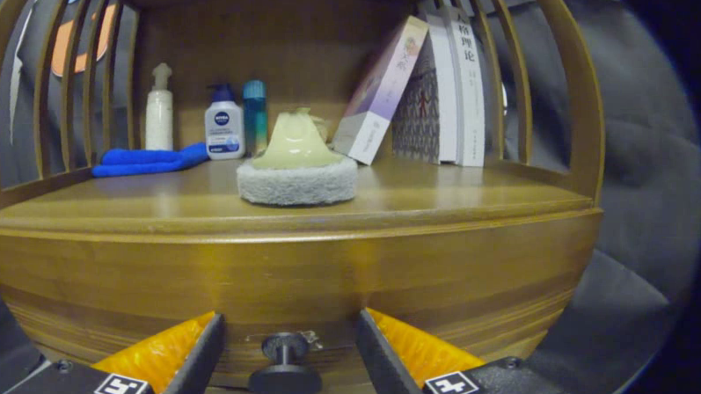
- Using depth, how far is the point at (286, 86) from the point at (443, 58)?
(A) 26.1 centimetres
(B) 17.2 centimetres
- A
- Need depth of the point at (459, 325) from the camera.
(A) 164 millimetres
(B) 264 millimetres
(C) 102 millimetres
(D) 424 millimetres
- A
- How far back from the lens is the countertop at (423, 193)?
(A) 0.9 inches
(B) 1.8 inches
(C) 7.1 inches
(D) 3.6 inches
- C
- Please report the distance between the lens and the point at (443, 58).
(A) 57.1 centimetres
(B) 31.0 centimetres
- B
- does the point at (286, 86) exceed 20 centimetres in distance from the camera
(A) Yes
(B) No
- A
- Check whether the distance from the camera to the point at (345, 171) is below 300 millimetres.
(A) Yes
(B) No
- A
